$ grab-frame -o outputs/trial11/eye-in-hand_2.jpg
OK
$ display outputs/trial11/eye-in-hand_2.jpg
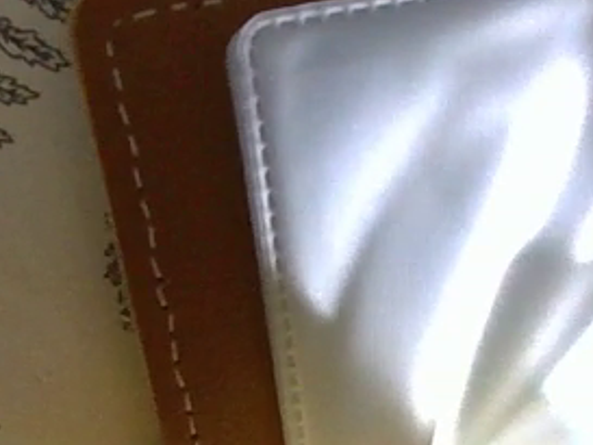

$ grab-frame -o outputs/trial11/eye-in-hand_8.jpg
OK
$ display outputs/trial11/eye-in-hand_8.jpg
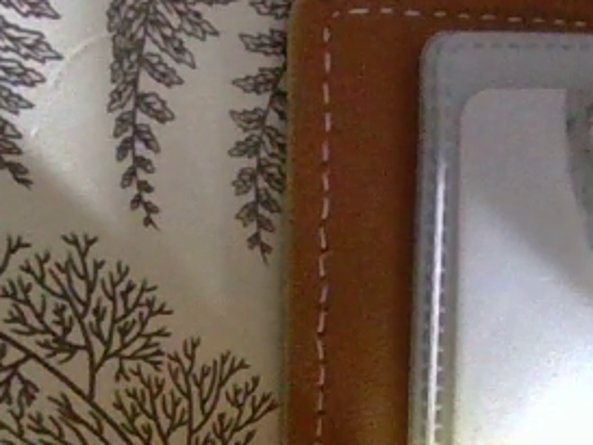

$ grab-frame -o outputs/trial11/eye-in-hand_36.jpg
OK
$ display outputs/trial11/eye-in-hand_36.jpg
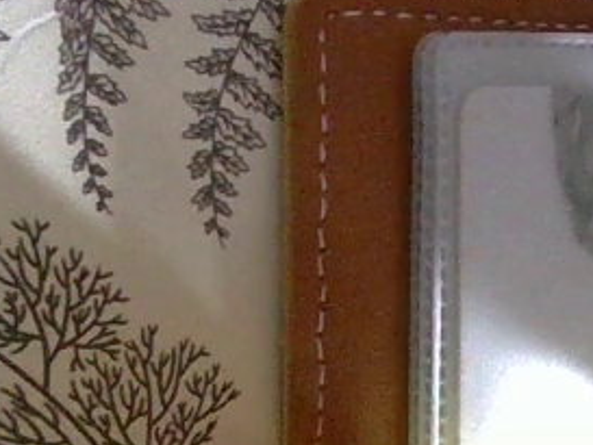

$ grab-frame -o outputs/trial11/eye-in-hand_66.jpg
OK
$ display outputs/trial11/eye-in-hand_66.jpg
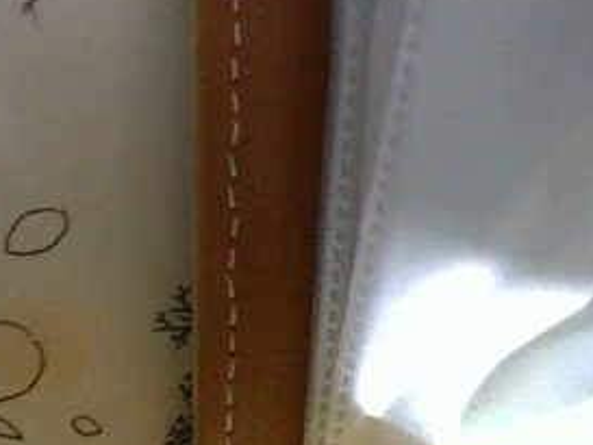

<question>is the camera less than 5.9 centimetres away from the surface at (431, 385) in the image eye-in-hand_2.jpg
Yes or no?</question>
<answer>no</answer>
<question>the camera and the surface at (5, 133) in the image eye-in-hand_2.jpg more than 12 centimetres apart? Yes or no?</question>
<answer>no</answer>
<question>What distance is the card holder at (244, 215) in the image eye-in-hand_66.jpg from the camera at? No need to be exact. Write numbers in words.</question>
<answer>nine centimetres</answer>
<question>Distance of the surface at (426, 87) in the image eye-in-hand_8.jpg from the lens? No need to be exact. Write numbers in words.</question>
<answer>nine centimetres</answer>
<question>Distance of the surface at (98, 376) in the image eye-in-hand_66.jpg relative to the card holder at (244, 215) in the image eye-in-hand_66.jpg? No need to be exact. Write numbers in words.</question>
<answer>two centimetres</answer>
